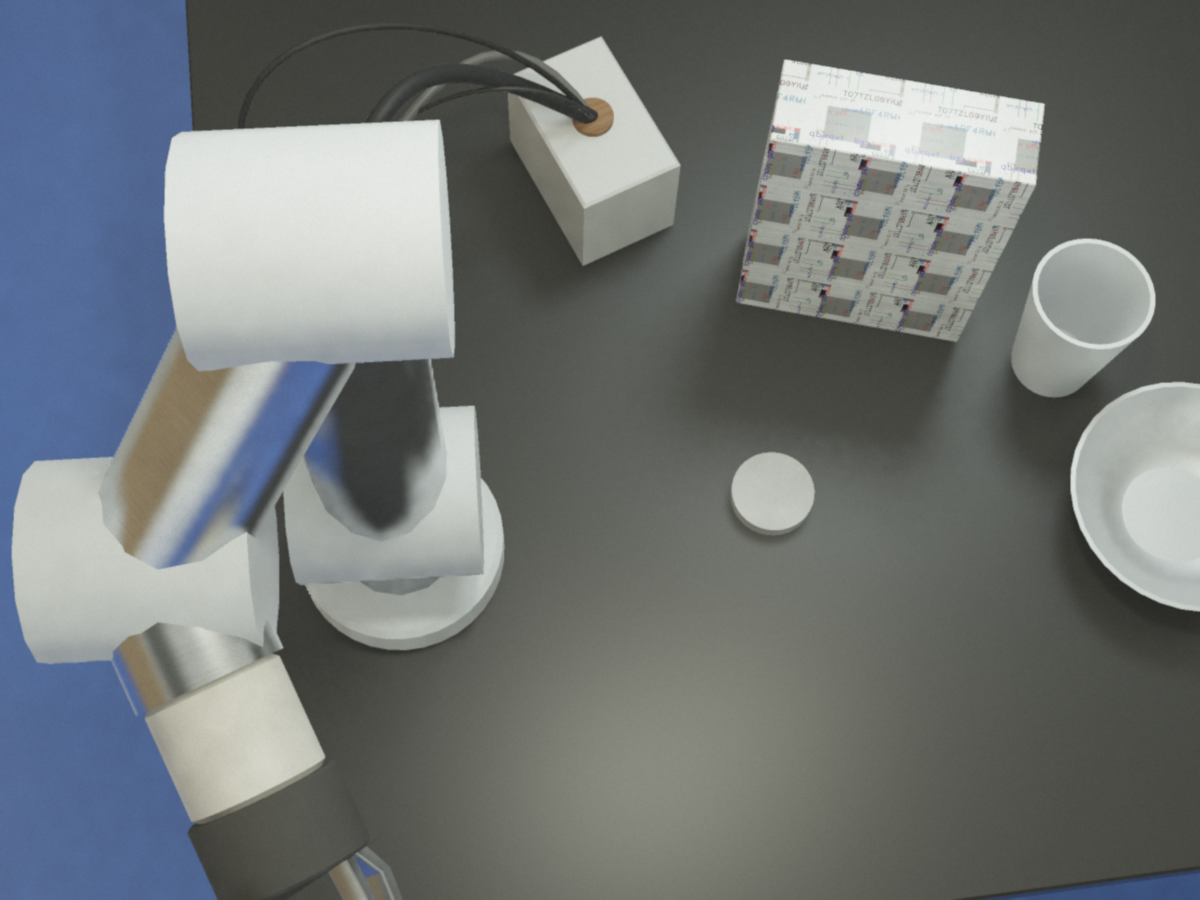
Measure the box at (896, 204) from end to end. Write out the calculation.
Actual size ≈ 16.0 cm
Opposite edges: (759, 180), (1014, 225)
Apparent size = √((1014 − 759)² + (225 − 180)²) = 259 px
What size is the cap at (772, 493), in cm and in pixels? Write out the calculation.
Actual size ≈ 5.6 cm
Opposite edges: (732, 483), (812, 503)
Apparent size = √((812 − 732)² + (503 − 483)²) = 82 px
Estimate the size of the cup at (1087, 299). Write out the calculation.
Actual size ≈ 11.4 cm
Opposite edges: (1012, 366), (1134, 258)
Apparent size = √((1134 − 1012)² + (366 − 258)²) = 163 px
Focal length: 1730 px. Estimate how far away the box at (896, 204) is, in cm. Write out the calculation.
Depth = focal length × actual size ÷ apparent size = 1730 × 16.0 ÷ 259 = 106.9 cm
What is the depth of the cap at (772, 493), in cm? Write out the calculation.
Depth = focal length × actual size ÷ apparent size = 1730 × 5.6 ÷ 82 = 118.1 cm
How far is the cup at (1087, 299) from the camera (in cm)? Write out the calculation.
Depth = focal length × actual size ÷ apparent size = 1730 × 11.4 ÷ 163 = 121.0 cm
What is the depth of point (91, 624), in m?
0.839
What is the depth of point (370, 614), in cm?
111.2
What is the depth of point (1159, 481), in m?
1.190
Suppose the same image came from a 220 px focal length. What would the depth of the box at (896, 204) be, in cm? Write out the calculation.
Depth = focal length × actual size ÷ apparent size = 220 × 16.0 ÷ 259 = 13.6 cm
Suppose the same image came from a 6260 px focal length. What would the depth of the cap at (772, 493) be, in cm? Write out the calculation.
Depth = focal length × actual size ÷ apparent size = 6260 × 5.6 ÷ 82 = 427.5 cm
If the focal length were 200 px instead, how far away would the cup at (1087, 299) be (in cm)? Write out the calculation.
Depth = focal length × actual size ÷ apparent size = 200 × 11.4 ÷ 163 = 14.0 cm
